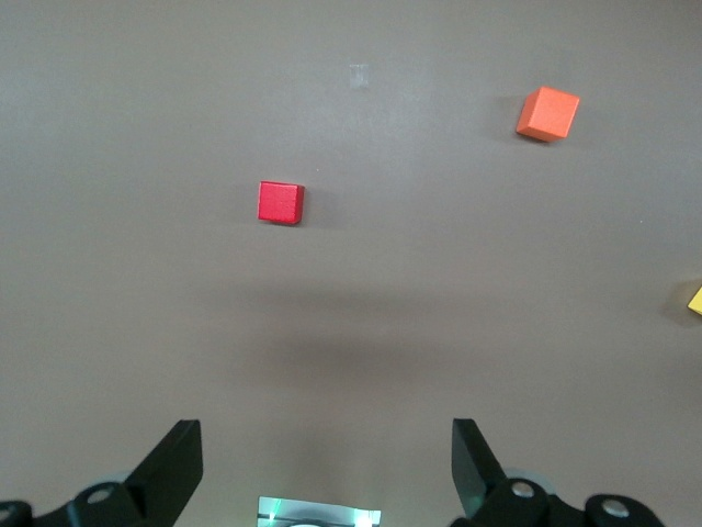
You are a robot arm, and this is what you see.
The horizontal and vertical correction to target the red block located at [279, 198] is 8.6 cm to the left and 11.8 cm up.
Along where the gripper points, the separation between its tips and the red block located at [279, 198] is 38.8 cm.
